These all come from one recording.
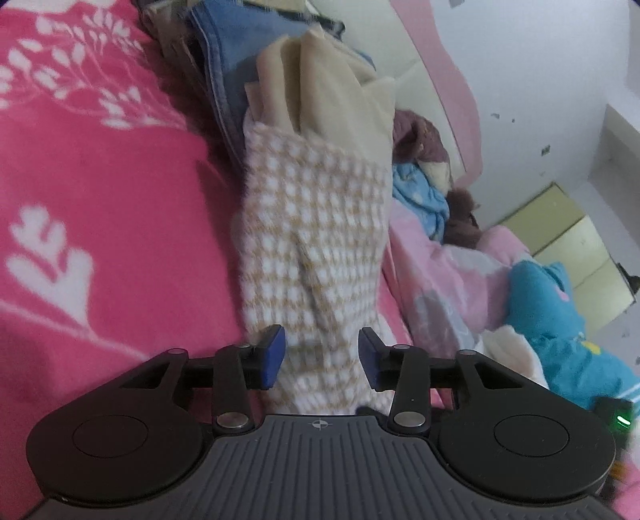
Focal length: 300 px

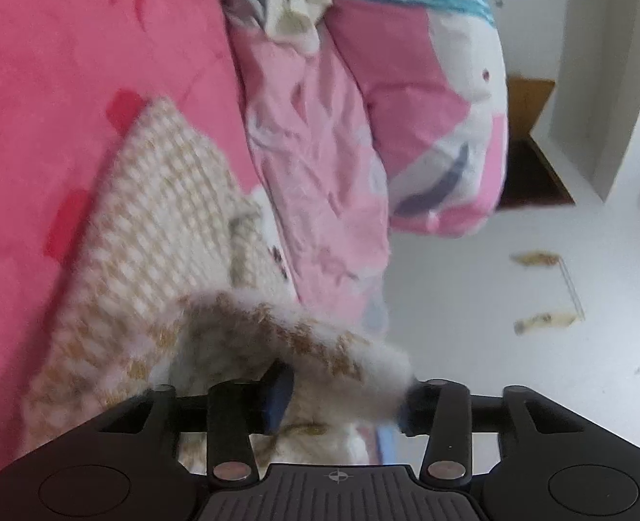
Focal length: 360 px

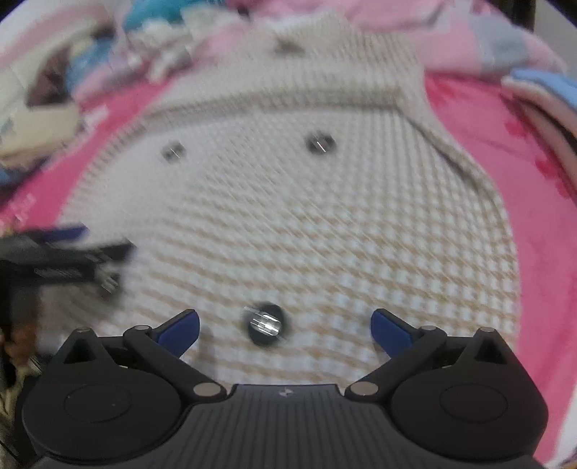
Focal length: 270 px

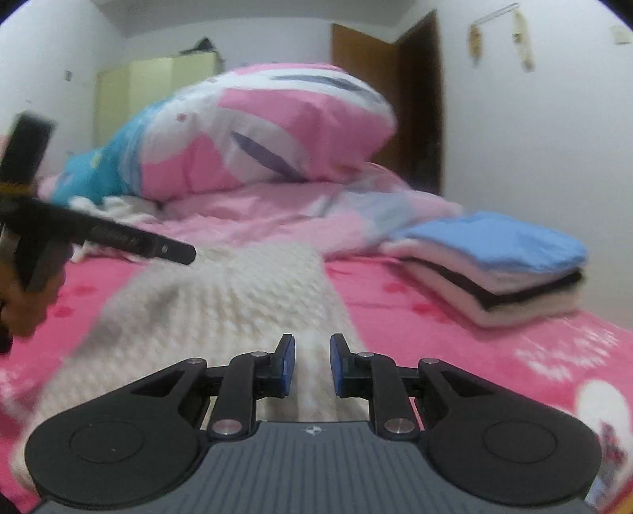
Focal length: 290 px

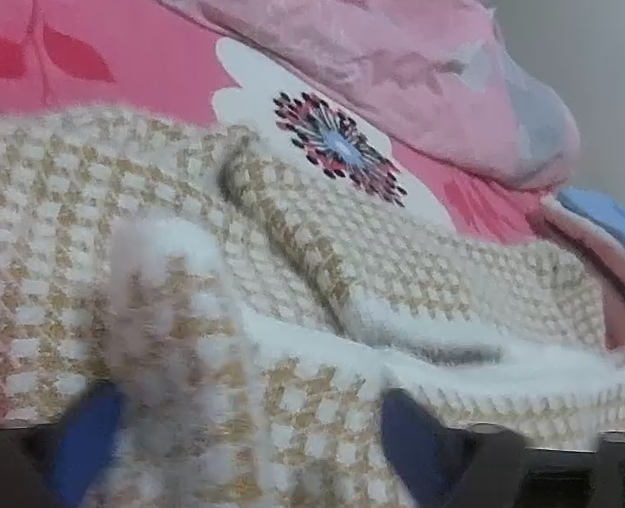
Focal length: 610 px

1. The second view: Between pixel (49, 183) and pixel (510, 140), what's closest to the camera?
Pixel (49, 183).
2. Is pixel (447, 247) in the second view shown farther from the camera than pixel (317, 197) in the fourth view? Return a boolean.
True
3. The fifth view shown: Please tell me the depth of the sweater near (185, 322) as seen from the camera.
15.2 cm.
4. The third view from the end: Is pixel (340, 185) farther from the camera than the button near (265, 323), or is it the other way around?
Pixel (340, 185).
